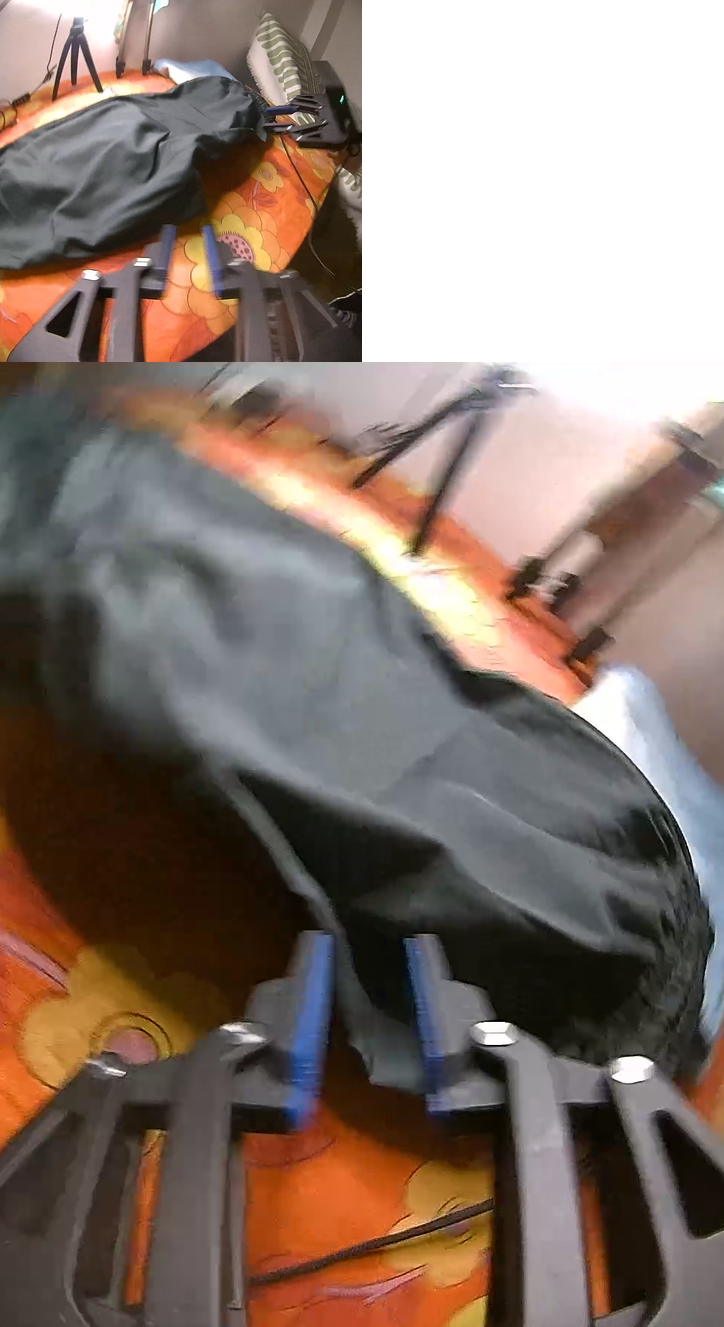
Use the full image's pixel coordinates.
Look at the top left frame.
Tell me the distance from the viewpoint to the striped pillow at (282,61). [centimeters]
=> 47.1 centimeters
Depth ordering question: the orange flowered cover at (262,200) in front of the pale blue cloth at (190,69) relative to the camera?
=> Yes
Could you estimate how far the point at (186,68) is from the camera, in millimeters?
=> 413 millimeters
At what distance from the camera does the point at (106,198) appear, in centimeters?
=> 14.9 centimeters
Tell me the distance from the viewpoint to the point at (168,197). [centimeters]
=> 14.4 centimeters
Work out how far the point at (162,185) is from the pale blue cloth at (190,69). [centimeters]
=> 42.9 centimeters
